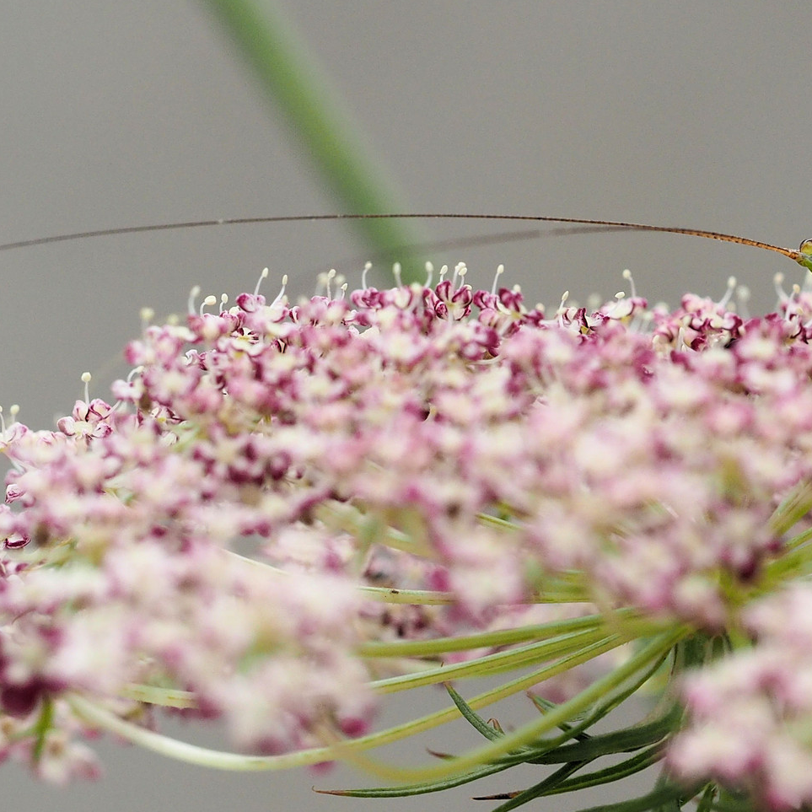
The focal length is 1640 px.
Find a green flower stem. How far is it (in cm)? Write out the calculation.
Location: (319, 752)
Edge pixels: (83, 719), (621, 642)
Span in pixels = sqrt((621 - 83)**2 + (719 - 642)**2) = 543 px
Real span ~ 2.3 cm
Depth = focal length * real span / span in pixels = 1640 * 2.3 / 543 = 6.9 cm
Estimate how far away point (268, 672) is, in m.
0.06
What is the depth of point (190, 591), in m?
0.06
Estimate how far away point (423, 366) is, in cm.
7.5
